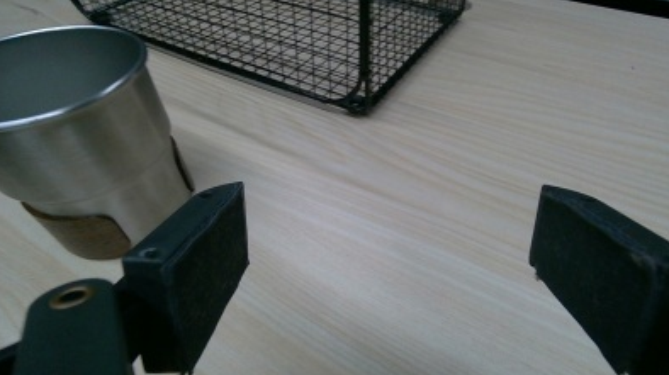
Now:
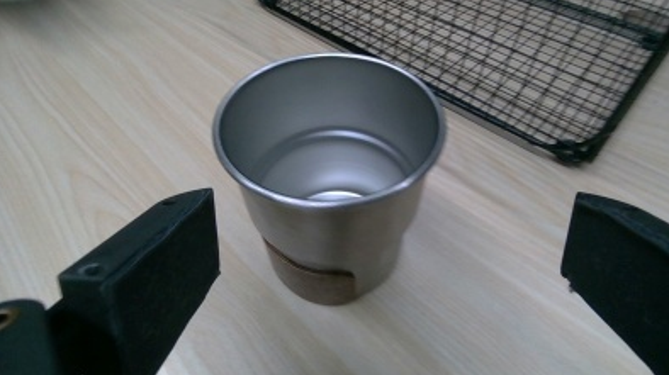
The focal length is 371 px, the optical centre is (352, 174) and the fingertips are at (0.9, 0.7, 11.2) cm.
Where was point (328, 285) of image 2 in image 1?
[89, 233]
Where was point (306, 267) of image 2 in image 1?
[59, 216]
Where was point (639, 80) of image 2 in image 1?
[424, 44]
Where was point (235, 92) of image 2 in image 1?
out of view
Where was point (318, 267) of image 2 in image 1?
[67, 212]
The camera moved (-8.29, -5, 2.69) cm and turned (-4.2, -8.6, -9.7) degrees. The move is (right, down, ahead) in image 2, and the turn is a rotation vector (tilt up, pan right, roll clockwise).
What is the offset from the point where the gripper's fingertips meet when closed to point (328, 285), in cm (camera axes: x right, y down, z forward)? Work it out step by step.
Match in image 1: (89, 233)
Lens distortion: small
Corrected for the turn = (89, 233) rotated by (4.2, 8.6, 9.7) degrees = (163, 165)
Disparity in x = 163 - 328 = -165 px
Pixels from centre = 163 - 352 = -189 px
Depth = (focal length * move right - pixels from centre * move ahead) / disparity = (371 * (-8.29) - (-189) * 2.69) / (-165) = (-3075.59 - (-508.41)) / (-165) = -2567.18 / (-165) = 15.6 cm
Right of the camera = (x - centre x) * depth / focal length = (328 - 352) * 15.6 / 371 = -1.0 cm
Down from the camera = (y - centre y) * depth / focal length = (285 - 174) * 15.6 / 371 = 4.7 cm
Offset = (right, down, depth) - fingertips = (-1.0, 4.7, 15.6) - (0.9, 0.7, 11.2) = (-1.9, 4.0, 4.4) cm
Is that point where the fingertips would close? no
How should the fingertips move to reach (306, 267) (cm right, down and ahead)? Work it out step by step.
Match in image 1: (59, 216)
Lens distortion: small
Corrected for the turn = (59, 216) rotated by (4.2, 8.6, 9.7) degrees = (140, 145)
Disparity in x = 140 - 306 = -166 px
Pixels from centre = 140 - 352 = -212 px
Depth = (focal length * move right - pixels from centre * move ahead) / disparity = (371 * (-8.29) - (-212) * 2.69) / (-166) = (-3075.59 - (-570.28)) / (-166) = -2505.31 / (-166) = 15.1 cm
Right of the camera = (x - centre x) * depth / focal length = (306 - 352) * 15.1 / 371 = -1.9 cm
Down from the camera = (y - centre y) * depth / focal length = (267 - 174) * 15.1 / 371 = 3.8 cm
Offset = (right, down, depth) - fingertips = (-1.9, 3.8, 15.1) - (0.9, 0.7, 11.2) = (-2.8, 3.1, 3.9) cm
Is that point where the fingertips would close? no
